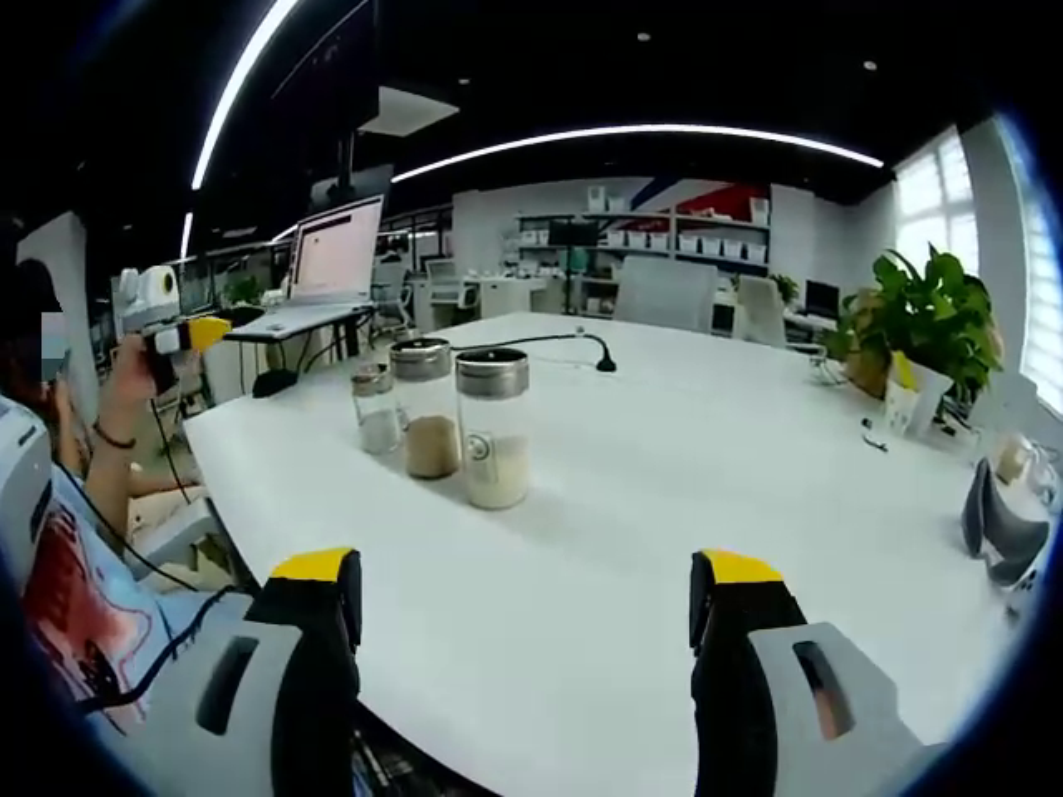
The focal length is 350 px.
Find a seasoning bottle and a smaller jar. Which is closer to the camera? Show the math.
Seasoning bottle: pixel (494, 427), depth: about 25.6 cm
Smaller jar: pixel (379, 409), depth: about 34.9 cm
Compare the depths: 25.6 < 34.9
Closer: seasoning bottle
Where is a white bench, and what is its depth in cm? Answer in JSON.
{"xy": [696, 480], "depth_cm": 31.2}
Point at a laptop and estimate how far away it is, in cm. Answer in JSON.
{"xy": [333, 258], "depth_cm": 70.0}
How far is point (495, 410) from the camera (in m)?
0.251
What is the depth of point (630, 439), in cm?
39.8
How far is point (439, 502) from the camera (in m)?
0.289
